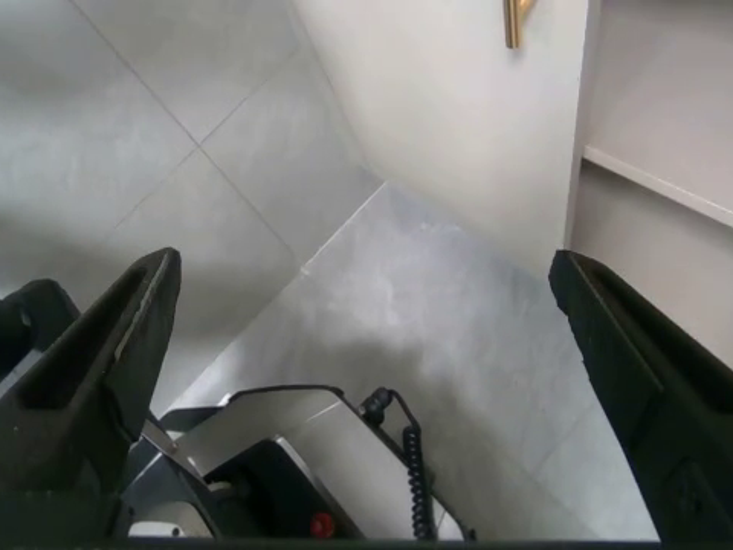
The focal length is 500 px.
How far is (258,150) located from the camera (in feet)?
2.638

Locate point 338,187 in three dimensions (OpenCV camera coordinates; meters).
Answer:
(-0.058, -0.175, 0.991)

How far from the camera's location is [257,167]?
2.704ft

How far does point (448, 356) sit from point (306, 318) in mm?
312

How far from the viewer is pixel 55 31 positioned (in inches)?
20.46

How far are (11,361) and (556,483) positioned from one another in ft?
2.506

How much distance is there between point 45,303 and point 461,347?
0.656 m

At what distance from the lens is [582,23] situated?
0.358m

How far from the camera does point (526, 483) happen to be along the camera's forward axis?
80.0cm

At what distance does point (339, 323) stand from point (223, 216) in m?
0.327

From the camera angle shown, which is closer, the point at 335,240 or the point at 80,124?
the point at 80,124

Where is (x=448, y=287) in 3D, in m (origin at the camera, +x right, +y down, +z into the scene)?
(0.151, 0.024, 0.946)

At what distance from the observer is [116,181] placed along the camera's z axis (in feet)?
2.200

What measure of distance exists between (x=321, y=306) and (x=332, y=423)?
0.415m

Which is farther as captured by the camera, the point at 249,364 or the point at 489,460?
the point at 249,364

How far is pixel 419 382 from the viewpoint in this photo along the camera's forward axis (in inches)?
36.16

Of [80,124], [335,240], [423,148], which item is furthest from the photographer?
[335,240]

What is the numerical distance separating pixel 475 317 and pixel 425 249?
16.8cm

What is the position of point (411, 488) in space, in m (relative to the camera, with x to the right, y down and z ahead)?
(0.052, 0.250, 0.586)

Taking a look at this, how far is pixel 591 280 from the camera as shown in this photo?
113 millimetres

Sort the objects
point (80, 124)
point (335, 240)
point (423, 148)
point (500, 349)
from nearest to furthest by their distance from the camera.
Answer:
point (80, 124) < point (423, 148) < point (500, 349) < point (335, 240)

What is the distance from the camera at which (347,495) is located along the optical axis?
612 millimetres

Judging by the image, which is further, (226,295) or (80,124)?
(226,295)
